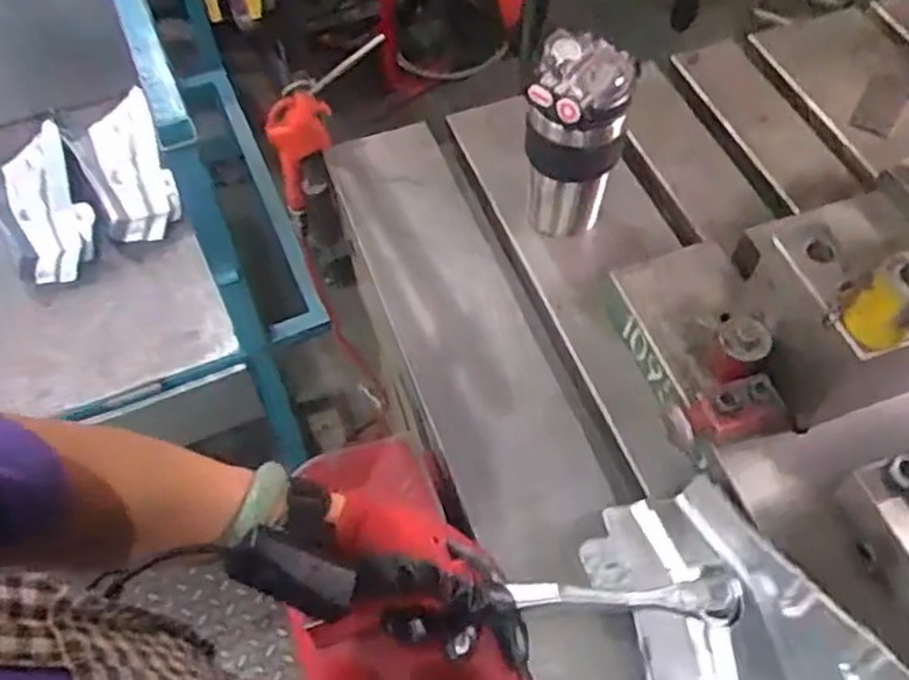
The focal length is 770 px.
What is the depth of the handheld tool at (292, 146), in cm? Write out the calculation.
Opposite edges: (273, 104), (303, 209)
True size across the view ≈ 11.6 cm
Apparent size = √((303 − 273)² + (209 − 104)²) = 109 px
Depth = focal length × true size / apparent size = 770 × 11.6 / 109 = 81.9 cm
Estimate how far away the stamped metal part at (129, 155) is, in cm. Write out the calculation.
Opposite edges: (101, 116), (164, 238)
True size across the view ≈ 20.8 cm
Apparent size = √((164 − 101)² + (238 − 116)²) = 137 px
Depth = focal length × true size / apparent size = 770 × 20.8 / 137 = 116.9 cm
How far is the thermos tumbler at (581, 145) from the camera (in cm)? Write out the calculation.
Opposite edges: (590, 32), (549, 236)
True size across the view ≈ 18.1 cm
Apparent size = √((590 − 549)² + (236 − 32)²) = 208 px
Depth = focal length × true size / apparent size = 770 × 18.1 / 208 = 67.0 cm
